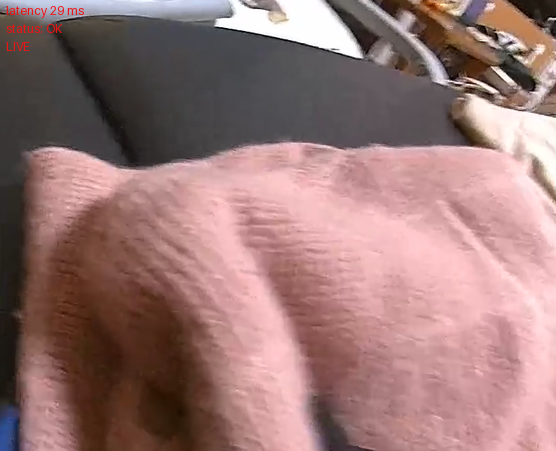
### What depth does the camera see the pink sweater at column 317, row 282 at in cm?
10.6 cm.

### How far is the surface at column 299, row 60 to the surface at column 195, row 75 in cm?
11.6 cm.

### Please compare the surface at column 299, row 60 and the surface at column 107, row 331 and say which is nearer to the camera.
The surface at column 107, row 331.

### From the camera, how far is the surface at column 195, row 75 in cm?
24.8 cm.

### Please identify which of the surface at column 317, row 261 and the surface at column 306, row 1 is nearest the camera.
The surface at column 317, row 261.

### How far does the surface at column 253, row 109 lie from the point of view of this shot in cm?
25.1 cm.

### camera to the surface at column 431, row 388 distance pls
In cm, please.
10.7 cm.

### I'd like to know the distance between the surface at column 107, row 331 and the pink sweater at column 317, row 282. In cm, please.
4.9 cm.

